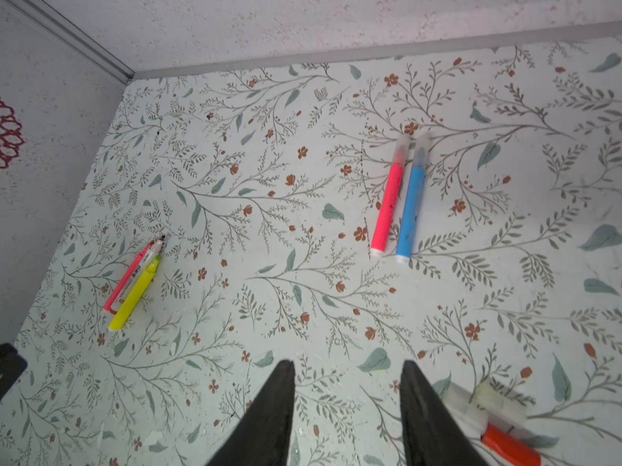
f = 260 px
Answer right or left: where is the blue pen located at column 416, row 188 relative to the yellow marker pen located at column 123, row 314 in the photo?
right

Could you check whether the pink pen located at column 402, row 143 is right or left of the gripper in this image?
right

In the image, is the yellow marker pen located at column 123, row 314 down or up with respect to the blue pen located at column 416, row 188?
down

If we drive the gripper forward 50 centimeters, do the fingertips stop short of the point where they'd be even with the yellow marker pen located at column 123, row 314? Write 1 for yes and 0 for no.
0

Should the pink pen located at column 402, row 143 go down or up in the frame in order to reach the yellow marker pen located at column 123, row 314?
down

